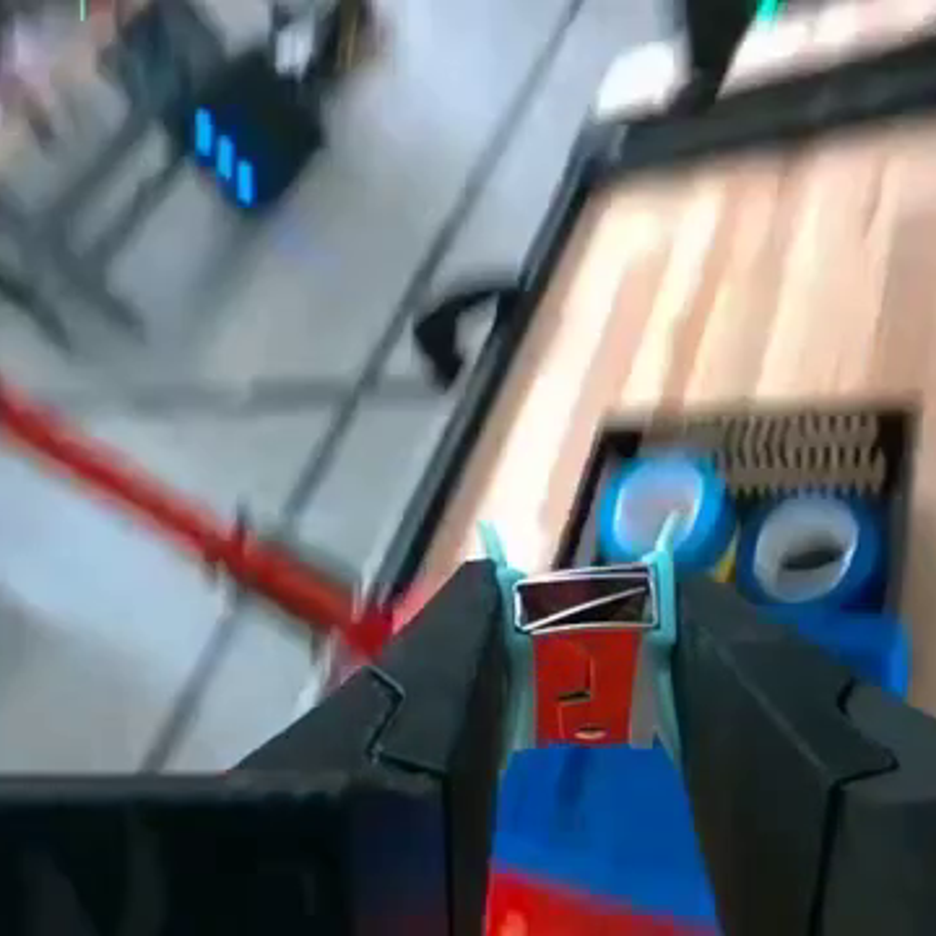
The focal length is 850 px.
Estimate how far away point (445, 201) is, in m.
2.881
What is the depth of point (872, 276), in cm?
51.1
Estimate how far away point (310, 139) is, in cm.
354.6
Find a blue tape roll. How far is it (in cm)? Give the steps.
Location: (659, 484)
Edge pixels: (599, 512), (731, 512)
Span in the image = 731 − 599 = 132 px
Real span ≈ 6.8 cm
Distance from the camera = focal length × real span ÷ span in the image = 850 × 6.8 ÷ 132 = 43.8 cm
